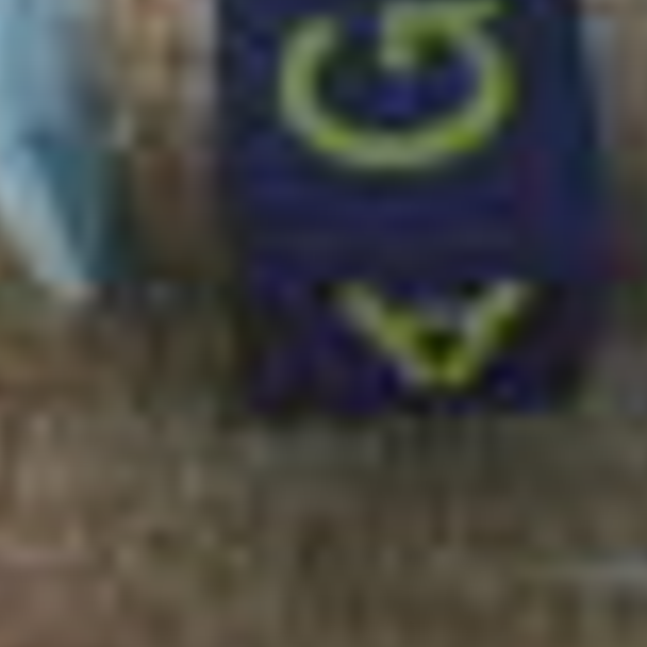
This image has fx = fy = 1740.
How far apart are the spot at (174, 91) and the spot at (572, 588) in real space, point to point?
67 mm
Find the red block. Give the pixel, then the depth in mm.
Not found
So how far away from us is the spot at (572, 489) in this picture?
170 mm
